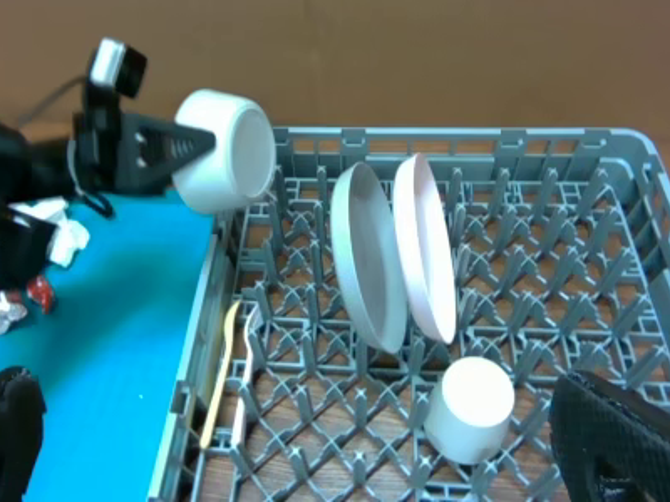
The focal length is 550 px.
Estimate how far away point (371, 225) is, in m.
0.572
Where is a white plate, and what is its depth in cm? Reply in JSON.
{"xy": [369, 251], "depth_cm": 54.5}
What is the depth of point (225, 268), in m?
0.600
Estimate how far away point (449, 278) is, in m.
0.564
